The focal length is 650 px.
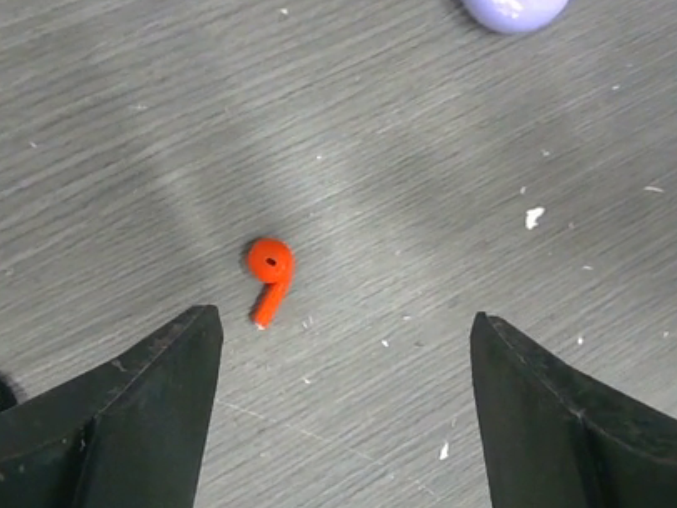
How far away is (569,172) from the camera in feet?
0.907

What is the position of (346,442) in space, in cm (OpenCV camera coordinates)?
(0.3, 7.5, 26.2)

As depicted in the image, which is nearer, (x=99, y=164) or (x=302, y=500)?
(x=99, y=164)

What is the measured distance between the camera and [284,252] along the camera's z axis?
0.234 m

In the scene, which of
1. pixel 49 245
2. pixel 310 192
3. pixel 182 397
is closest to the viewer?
pixel 182 397

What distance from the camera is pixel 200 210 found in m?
0.231

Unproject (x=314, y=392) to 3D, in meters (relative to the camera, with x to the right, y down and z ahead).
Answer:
(-0.009, 0.054, 0.255)

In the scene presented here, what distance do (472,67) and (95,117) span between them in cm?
14.2

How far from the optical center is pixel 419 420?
0.271m

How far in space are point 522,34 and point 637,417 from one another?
21.0 centimetres

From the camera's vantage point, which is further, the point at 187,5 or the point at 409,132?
the point at 409,132

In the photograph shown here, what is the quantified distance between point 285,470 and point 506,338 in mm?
160

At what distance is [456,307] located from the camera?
26.9cm

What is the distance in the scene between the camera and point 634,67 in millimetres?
279

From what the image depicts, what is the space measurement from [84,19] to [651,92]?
0.232 m

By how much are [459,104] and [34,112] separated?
15.3 centimetres

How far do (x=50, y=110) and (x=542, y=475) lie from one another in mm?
188

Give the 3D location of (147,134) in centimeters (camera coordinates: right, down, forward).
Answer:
(-6.5, -4.1, 22.2)

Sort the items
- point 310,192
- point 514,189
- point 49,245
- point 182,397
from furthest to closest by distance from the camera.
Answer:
1. point 514,189
2. point 310,192
3. point 49,245
4. point 182,397

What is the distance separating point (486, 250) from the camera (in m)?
0.270

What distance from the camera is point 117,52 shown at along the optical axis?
0.708 ft

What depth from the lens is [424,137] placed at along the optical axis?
254mm

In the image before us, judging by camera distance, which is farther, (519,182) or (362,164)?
(519,182)
